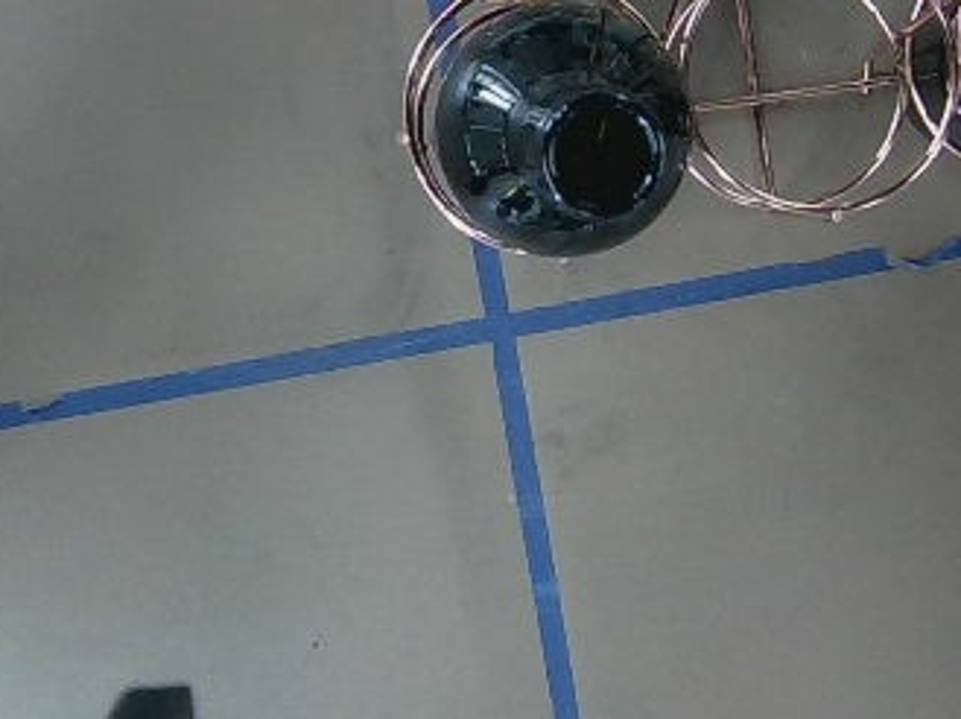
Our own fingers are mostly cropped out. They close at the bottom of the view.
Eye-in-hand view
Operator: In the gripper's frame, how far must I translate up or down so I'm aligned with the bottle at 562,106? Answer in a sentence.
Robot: You'd move 6.5 cm up.
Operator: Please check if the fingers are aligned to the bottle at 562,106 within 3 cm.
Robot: No.
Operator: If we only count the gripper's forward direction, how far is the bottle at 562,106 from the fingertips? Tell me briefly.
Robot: Roughly 12.5 cm.
